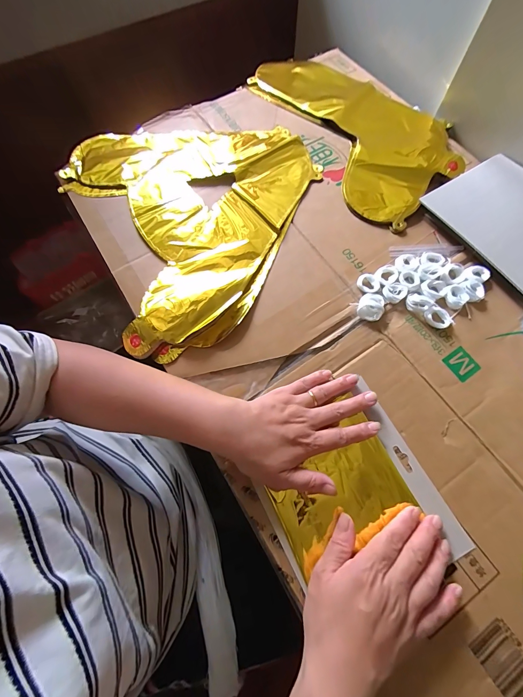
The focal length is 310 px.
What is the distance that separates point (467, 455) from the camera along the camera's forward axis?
1.115 feet

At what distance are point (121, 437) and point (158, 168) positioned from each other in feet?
1.331

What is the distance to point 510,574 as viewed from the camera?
304mm

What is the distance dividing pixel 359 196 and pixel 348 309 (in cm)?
18.9

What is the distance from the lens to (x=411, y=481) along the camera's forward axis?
0.332 meters

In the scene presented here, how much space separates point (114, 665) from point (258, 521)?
14.8 centimetres

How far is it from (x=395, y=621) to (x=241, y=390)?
24.1cm

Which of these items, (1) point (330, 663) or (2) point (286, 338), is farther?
(2) point (286, 338)

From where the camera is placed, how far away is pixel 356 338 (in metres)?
0.383

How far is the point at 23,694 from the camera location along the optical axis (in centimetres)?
18.4

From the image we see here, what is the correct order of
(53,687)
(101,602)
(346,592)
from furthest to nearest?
(346,592) > (101,602) > (53,687)

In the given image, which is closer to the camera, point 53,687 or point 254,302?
point 53,687

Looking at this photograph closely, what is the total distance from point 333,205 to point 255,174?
0.126 meters

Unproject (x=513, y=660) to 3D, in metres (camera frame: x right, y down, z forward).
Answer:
(0.220, 0.272, 0.286)

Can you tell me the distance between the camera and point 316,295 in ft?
1.332

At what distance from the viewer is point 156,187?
45.6 cm

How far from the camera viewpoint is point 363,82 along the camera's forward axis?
22.04 inches

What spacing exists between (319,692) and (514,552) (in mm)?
219

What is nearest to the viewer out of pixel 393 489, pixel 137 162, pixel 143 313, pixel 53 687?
pixel 53 687

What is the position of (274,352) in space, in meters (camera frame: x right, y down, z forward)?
(0.015, 0.004, 0.378)

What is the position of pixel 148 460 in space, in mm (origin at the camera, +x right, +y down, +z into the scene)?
(-160, 156, 444)

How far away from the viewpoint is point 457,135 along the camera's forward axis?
52.7 centimetres

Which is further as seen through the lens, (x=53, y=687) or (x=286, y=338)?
(x=286, y=338)
